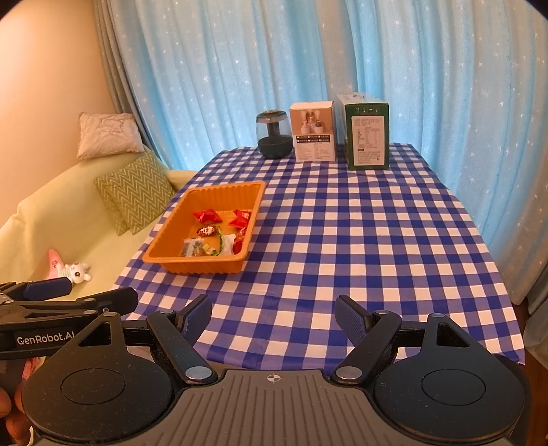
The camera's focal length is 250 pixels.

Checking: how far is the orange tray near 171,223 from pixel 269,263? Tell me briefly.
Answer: roughly 0.244 m
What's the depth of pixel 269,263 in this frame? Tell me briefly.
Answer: The depth is 0.489 m.
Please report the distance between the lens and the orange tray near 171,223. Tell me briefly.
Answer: Roughly 0.550 m.
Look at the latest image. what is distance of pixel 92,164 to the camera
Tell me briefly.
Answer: 1.186 m from the camera.
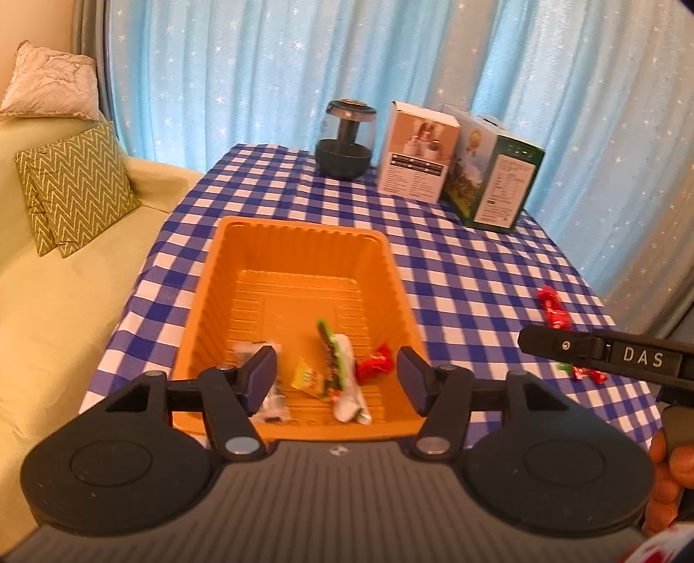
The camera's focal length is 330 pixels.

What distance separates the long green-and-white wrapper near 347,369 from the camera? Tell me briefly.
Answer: 0.306 m.
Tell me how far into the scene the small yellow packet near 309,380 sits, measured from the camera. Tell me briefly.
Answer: Depth: 0.294 m.
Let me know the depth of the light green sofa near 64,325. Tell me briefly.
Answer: I'd estimate 0.609 m.
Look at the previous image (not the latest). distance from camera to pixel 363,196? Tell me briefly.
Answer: Approximately 0.612 m.
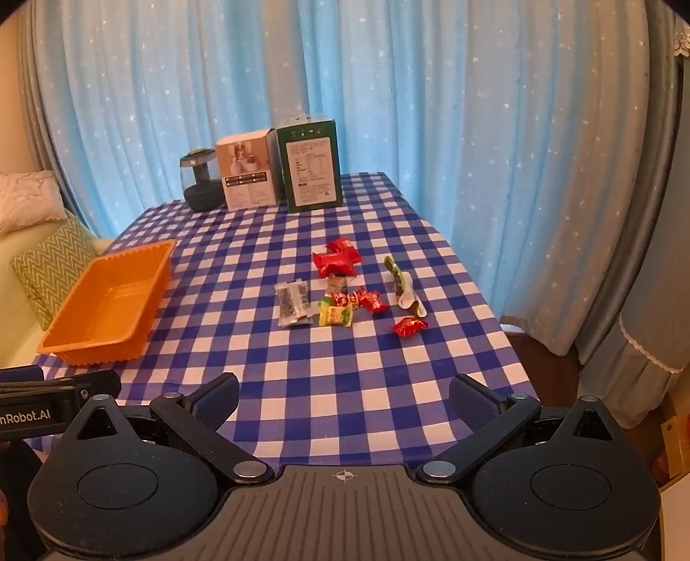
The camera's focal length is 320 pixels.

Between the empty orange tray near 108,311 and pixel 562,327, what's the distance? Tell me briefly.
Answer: My estimate is 1.548 m.
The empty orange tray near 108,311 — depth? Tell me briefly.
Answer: 0.494 m from the camera.
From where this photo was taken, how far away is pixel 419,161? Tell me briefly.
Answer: The depth is 0.958 m.
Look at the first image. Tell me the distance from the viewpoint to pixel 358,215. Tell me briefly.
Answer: Its depth is about 0.558 m.
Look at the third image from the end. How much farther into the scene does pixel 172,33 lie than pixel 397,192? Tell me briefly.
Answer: The gap is 0.378 m.
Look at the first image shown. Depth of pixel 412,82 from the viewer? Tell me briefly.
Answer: Approximately 0.706 m.
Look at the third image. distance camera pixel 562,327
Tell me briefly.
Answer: Maybe 1.163 m.
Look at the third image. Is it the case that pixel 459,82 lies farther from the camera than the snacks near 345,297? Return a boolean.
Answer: True
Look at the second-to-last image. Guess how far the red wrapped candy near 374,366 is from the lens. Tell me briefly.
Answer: Maybe 0.317 m.
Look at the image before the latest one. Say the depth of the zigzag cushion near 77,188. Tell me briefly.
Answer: That's 0.756 m.
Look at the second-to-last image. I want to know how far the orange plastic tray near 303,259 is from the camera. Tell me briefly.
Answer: Roughly 0.420 m.
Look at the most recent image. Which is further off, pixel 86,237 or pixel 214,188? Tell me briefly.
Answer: The farther one is pixel 86,237.
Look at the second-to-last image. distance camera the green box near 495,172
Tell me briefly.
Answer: 0.548 m or so.
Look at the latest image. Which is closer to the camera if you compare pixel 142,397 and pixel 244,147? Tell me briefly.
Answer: Pixel 142,397 is closer to the camera.
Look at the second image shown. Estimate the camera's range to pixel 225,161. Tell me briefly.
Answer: 0.657 m, roughly.
